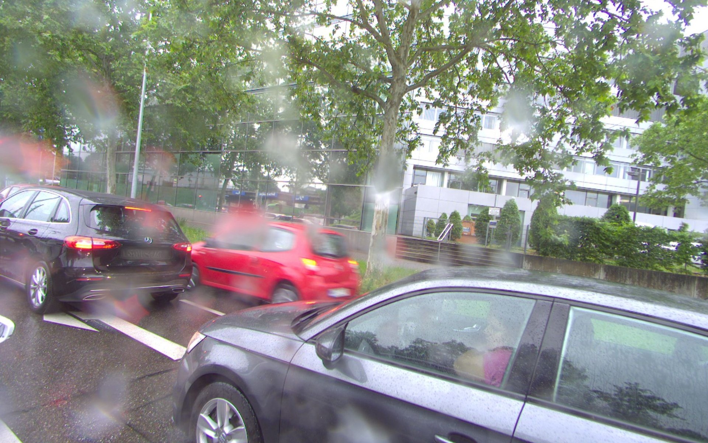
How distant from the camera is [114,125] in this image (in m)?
17.4

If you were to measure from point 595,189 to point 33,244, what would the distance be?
53.5 m

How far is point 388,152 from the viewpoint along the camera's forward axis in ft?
32.0

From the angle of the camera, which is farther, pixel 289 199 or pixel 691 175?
pixel 691 175

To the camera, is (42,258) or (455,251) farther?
(455,251)

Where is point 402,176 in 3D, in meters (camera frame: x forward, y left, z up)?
(19.29, -2.46, 2.82)

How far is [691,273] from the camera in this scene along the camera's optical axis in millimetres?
13853

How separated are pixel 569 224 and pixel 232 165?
115 ft

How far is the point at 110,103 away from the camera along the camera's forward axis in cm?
1723

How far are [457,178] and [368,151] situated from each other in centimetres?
3668

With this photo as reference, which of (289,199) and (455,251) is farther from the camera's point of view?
(289,199)

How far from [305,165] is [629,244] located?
2242 cm

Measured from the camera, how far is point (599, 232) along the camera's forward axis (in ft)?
48.9

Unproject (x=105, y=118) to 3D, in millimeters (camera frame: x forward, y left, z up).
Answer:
(17310, 11904, 5176)

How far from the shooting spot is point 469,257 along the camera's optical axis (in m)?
18.1

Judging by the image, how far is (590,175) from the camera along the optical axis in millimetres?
45189

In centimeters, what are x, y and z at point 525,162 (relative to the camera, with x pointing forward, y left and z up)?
(846, -395, 153)

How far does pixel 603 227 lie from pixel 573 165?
733 cm

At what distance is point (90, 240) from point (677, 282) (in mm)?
17639

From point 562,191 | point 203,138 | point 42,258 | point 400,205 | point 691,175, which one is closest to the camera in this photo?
point 42,258

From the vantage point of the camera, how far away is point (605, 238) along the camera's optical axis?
1476cm

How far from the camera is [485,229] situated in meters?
23.3

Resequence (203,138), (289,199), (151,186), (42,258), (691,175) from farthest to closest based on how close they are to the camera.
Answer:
(151,186), (691,175), (289,199), (203,138), (42,258)
